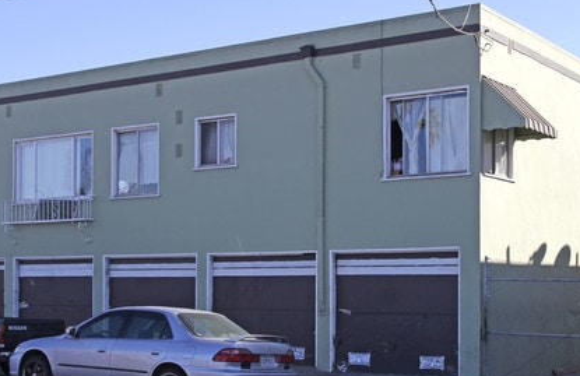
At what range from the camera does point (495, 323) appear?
17.3 metres

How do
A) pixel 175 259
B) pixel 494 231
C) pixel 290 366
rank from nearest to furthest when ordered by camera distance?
1. pixel 290 366
2. pixel 494 231
3. pixel 175 259

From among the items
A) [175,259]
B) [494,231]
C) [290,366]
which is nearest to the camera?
[290,366]

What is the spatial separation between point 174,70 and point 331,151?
4043 millimetres

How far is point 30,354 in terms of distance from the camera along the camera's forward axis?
632 inches

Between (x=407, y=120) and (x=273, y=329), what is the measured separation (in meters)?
4.63

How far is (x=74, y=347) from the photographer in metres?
15.5

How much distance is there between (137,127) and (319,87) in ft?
14.3

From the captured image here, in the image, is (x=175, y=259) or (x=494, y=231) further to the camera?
(x=175, y=259)

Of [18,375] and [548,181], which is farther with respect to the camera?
[548,181]

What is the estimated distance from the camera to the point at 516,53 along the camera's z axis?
18432 mm

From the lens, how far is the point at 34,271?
895 inches

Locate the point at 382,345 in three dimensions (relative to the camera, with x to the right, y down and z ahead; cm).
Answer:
(158, 271, 1800)

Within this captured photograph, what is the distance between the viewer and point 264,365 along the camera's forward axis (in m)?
14.3

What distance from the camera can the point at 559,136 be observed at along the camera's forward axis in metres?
20.2

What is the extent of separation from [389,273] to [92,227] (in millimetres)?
6917

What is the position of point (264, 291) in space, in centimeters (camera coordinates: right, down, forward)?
(-47, 193, 1948)

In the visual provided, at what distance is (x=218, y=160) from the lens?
66.2ft

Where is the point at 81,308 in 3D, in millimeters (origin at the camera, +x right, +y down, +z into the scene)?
(-4394, 2536, 21927)

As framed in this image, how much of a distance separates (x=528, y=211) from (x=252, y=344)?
694cm

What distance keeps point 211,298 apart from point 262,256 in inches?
55.3

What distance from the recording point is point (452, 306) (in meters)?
17.3
